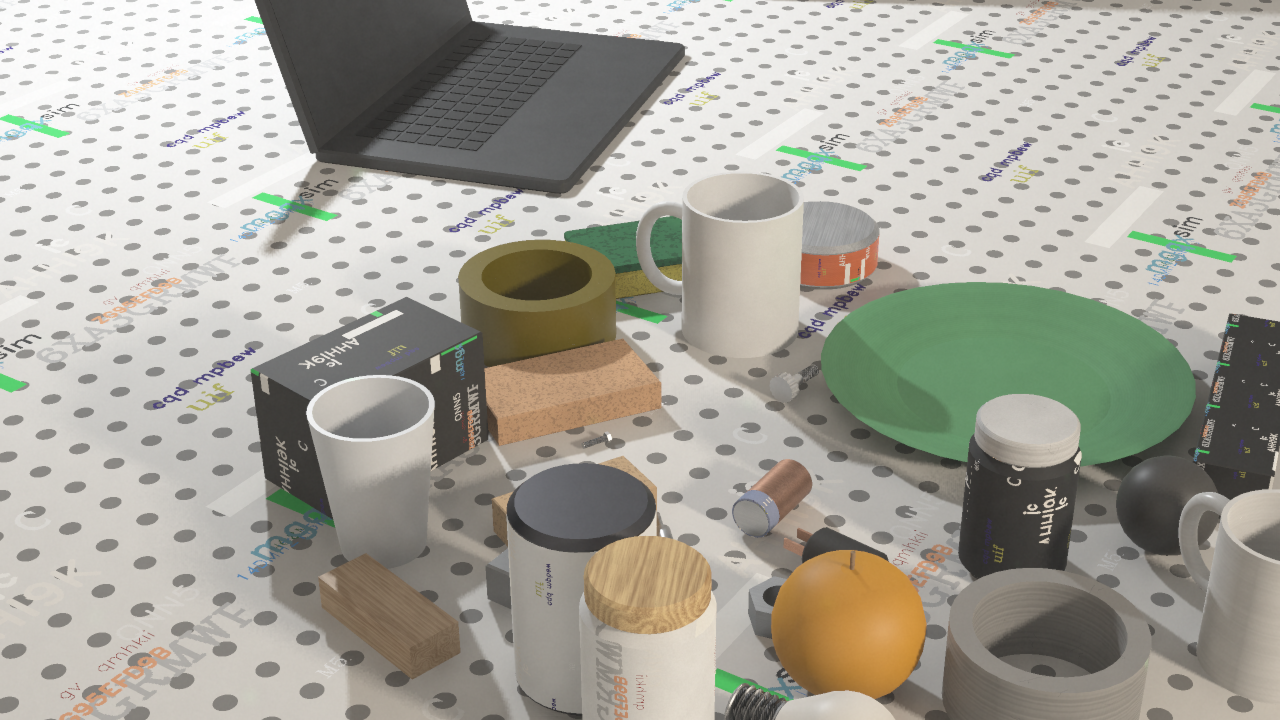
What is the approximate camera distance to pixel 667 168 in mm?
1501

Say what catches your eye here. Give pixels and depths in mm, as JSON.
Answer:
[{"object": "battery", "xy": [772, 498], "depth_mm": 1039}]

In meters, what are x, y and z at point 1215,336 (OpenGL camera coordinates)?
(0.399, 0.016, -1.248)

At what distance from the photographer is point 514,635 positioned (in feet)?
3.00

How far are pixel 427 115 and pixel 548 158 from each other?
14.3 centimetres

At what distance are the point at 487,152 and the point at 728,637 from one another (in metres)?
0.65

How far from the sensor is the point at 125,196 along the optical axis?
146.0 centimetres

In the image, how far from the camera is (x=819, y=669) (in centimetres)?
88.7

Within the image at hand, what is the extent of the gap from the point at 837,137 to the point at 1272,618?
0.75 metres

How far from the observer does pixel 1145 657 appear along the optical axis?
0.88m

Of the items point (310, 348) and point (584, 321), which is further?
point (584, 321)

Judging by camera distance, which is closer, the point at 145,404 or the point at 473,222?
the point at 145,404

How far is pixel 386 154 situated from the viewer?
1.50 metres

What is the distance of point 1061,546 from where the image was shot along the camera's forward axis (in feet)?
3.24

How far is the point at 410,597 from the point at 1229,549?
0.42 m

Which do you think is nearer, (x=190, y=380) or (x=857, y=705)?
(x=857, y=705)

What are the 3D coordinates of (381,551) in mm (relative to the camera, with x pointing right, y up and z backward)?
(-146, -108, -1014)

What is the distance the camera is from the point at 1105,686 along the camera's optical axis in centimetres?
85.7
